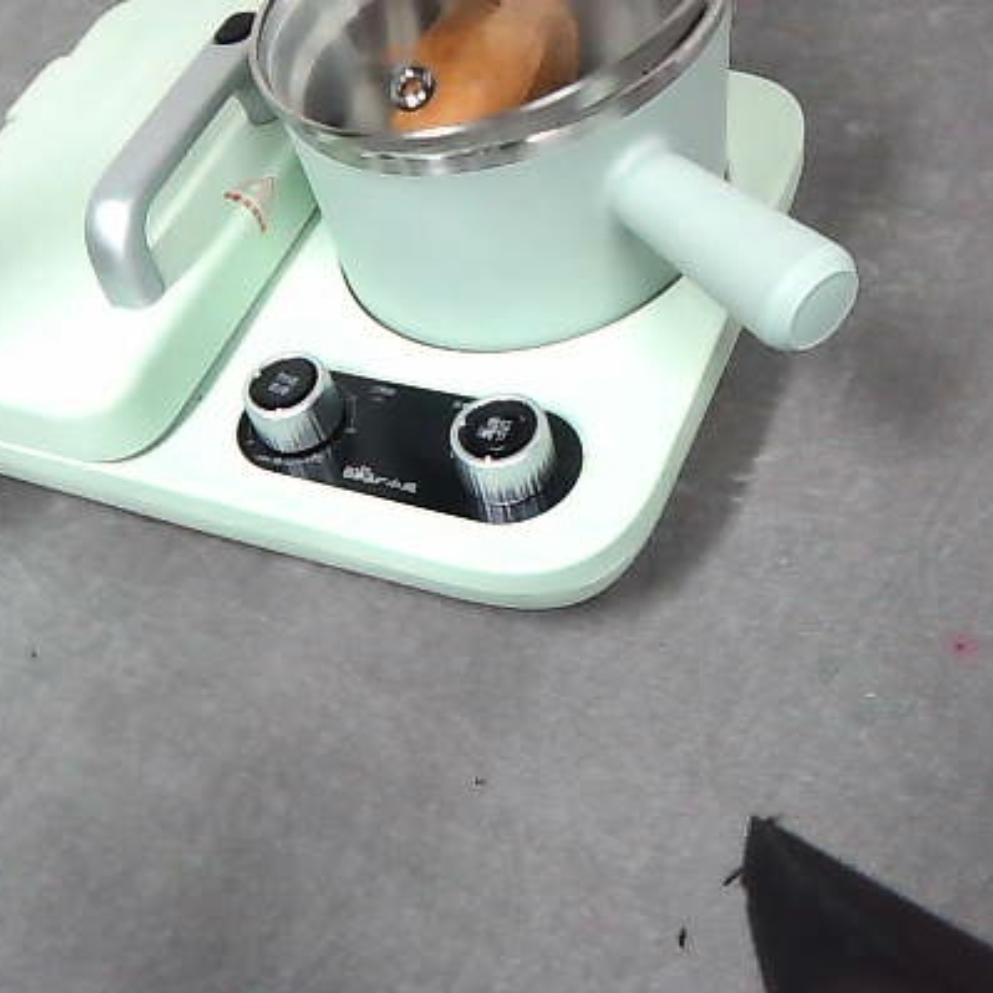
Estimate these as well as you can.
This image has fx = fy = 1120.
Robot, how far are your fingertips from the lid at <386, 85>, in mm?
356
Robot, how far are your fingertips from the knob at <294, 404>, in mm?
302
